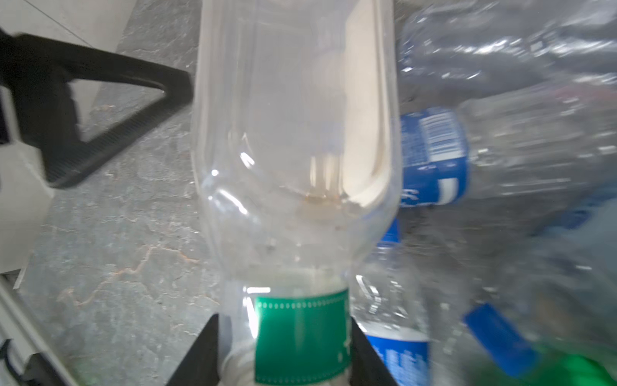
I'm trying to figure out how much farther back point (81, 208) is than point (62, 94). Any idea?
26.5cm
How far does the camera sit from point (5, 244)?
42.5cm
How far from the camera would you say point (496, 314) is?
16.1cm
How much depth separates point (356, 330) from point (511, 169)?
7.2cm
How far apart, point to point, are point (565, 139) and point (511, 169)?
2.6cm
